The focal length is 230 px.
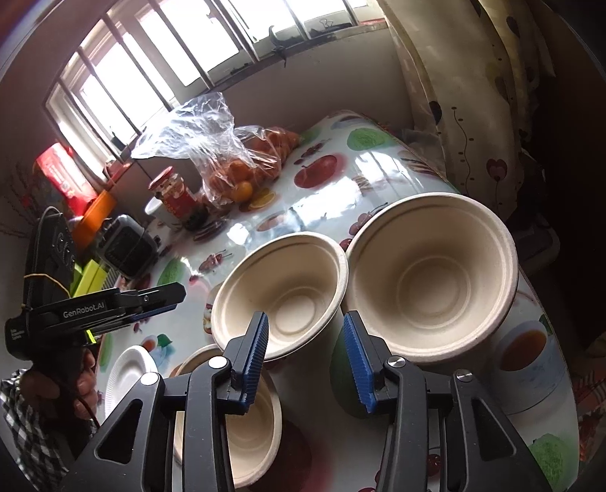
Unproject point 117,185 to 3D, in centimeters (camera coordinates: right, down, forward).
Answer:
(-66.0, -22.7, 62.3)

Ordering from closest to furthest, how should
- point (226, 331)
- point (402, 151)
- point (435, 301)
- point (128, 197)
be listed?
1. point (435, 301)
2. point (226, 331)
3. point (402, 151)
4. point (128, 197)

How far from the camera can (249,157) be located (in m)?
0.392

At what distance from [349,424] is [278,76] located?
0.661 meters

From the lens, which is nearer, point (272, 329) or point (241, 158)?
point (272, 329)

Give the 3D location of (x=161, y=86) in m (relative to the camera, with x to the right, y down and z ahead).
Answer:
(-0.431, -0.498, 0.496)

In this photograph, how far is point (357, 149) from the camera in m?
0.351

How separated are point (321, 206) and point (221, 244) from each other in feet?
0.572

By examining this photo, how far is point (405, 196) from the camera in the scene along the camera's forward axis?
0.808ft

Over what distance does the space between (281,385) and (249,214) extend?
281mm

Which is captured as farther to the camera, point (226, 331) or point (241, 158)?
point (241, 158)

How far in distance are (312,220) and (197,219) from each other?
10.45 inches

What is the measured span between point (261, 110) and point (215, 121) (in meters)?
0.165

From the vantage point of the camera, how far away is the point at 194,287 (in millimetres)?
325

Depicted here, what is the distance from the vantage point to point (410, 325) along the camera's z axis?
0.525ft

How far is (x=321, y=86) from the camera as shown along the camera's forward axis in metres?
0.494

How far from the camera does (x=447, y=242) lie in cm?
16.8

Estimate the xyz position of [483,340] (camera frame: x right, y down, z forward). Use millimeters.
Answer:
(99, 50, 91)

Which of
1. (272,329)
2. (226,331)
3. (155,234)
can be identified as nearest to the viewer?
(226,331)

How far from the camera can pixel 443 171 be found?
420 mm

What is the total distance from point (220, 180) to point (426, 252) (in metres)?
0.361

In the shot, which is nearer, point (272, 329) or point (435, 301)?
point (435, 301)

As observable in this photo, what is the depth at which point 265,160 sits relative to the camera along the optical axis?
40.4 cm
